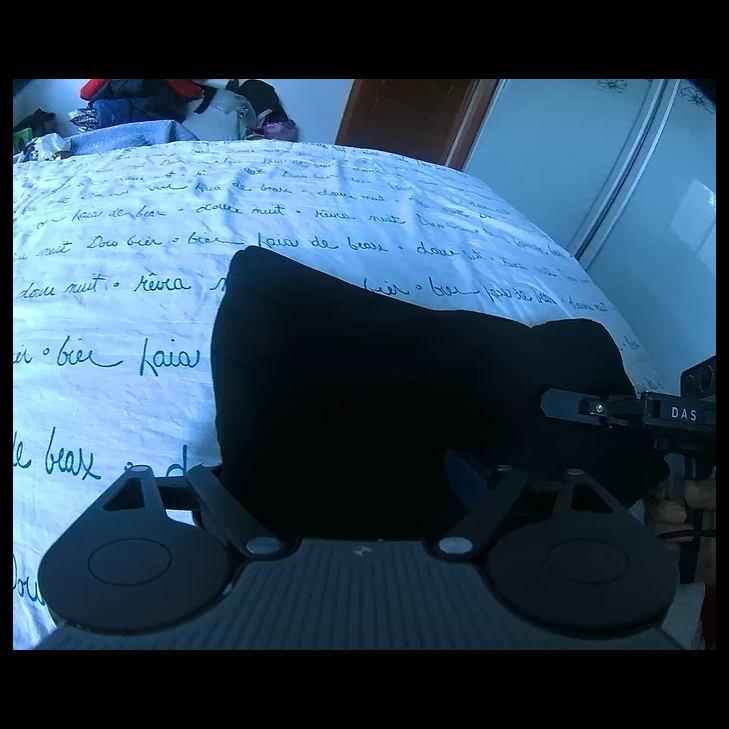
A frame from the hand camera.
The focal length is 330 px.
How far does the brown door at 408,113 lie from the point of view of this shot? 174.7cm
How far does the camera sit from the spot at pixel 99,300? 16.6cm
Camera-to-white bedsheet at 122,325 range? 16.1cm
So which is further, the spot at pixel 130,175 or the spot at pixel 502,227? The spot at pixel 502,227
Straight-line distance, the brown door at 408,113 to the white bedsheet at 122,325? 244.4cm
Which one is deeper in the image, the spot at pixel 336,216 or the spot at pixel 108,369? The spot at pixel 336,216
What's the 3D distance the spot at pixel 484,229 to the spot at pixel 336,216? 21.6cm
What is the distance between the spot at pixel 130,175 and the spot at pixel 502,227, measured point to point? 54.4cm
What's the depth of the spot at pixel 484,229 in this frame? 39.9cm
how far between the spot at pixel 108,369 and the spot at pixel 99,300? 6.7cm
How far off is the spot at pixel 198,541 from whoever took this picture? 5.7cm
